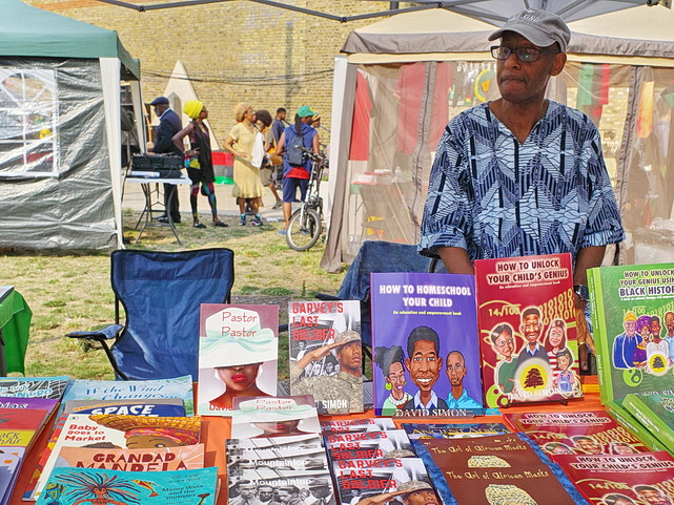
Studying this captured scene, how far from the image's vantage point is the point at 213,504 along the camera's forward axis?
4.04ft

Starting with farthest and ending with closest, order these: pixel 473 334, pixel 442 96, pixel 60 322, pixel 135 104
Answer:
pixel 135 104
pixel 442 96
pixel 60 322
pixel 473 334

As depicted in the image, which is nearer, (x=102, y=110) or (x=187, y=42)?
(x=102, y=110)

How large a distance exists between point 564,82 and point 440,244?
484cm

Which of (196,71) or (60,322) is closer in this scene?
(60,322)

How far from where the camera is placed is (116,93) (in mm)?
7369

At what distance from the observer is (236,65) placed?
1990 centimetres

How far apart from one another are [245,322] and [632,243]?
5.73 metres

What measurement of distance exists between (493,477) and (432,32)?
560cm

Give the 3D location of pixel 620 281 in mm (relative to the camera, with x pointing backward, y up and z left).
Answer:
(-1755, -76, -729)

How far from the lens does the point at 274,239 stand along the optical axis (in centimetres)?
921

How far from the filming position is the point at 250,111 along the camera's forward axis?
32.7 feet

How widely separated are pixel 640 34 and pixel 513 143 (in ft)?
15.9

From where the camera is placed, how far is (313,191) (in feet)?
28.1

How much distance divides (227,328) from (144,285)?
2249 mm

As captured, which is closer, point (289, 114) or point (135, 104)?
point (135, 104)

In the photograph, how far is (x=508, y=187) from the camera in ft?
6.93

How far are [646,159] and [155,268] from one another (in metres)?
4.84

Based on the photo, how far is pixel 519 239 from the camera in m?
2.11

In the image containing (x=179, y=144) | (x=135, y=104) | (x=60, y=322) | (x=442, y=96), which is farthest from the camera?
(x=135, y=104)

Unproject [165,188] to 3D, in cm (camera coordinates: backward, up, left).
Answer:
(-913, 87, 231)

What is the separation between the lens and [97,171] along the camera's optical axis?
756cm

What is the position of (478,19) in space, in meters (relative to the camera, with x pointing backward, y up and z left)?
(-5.86, 2.01, -1.22)
